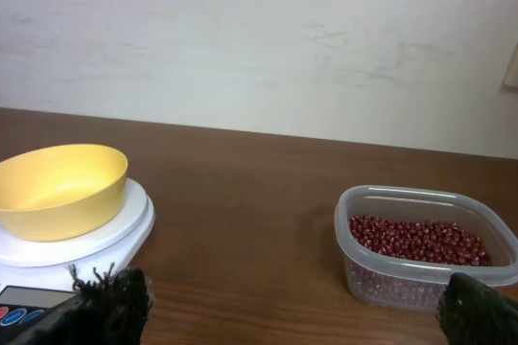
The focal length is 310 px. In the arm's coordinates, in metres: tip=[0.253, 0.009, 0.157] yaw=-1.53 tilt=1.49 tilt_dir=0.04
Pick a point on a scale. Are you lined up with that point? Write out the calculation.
Scale: pixel (34, 281)
Where the gripper would land if lowered vertically: below the image
Offset right in the image ≈ -0.214 m
Offset up in the image ≈ 0.114 m
Image right, in the arm's axes = (cos(yaw), sin(yaw)) = (cos(-1.53), sin(-1.53)) = (0.041, -0.999)
Image up, in the arm's axes = (-sin(yaw), cos(yaw)) = (0.999, 0.041)
Move = offset right × image right + offset up × image up = -0.214 × (0.041, -0.999) + 0.114 × (0.999, 0.041) = (0.105, 0.218) m
Target = tip + move = (0.253, 0.009) + (0.105, 0.218) = (0.358, 0.227) m
Length of the move = √(0.105² + 0.218²) = 0.242 m
Lined up (within 0.02 m)? 0.242 ≥ 0.02, so no
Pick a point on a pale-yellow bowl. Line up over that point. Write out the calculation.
Pale-yellow bowl: pixel (58, 182)
Where the gripper would land if lowered vertically: below the image
Offset right in the image ≈ -0.255 m
Offset up in the image ≈ 0.220 m
Image right, in the arm's axes = (cos(yaw), sin(yaw)) = (cos(-1.53), sin(-1.53)) = (0.041, -0.999)
Image up, in the arm's axes = (-sin(yaw), cos(yaw)) = (0.999, 0.041)
Move = offset right × image right + offset up × image up = -0.255 × (0.041, -0.999) + 0.220 × (0.999, 0.041) = (0.209, 0.264) m
Target = tip + move = (0.253, 0.009) + (0.209, 0.264) = (0.462, 0.273) m
Length of the move = √(0.209² + 0.264²) = 0.337 m
Lined up before moving (within 0.02 m)? 0.337 ≥ 0.02, so no
